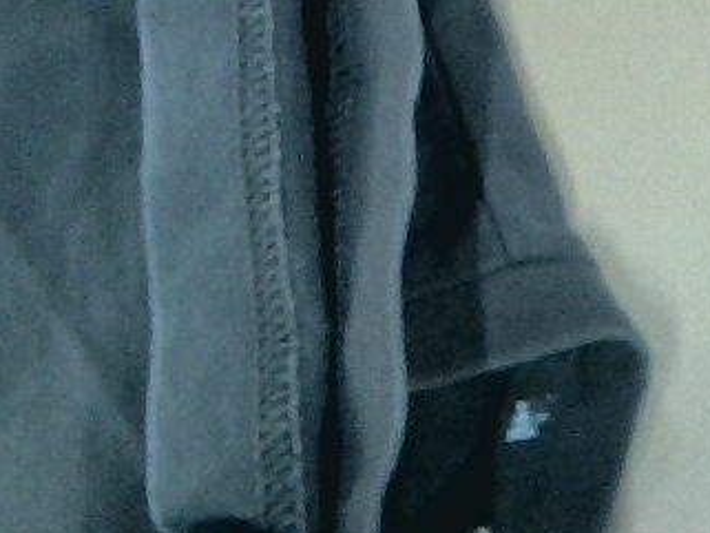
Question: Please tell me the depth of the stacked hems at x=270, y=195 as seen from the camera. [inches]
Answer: 5.7 in

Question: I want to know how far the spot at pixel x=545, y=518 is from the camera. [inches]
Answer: 6.3 in

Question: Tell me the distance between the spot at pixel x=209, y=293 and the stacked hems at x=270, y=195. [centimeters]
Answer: 1.6 cm

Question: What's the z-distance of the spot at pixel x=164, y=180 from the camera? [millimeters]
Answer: 150 mm

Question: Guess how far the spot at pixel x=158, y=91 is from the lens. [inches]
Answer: 6.0 in

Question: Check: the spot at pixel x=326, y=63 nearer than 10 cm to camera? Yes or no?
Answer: No

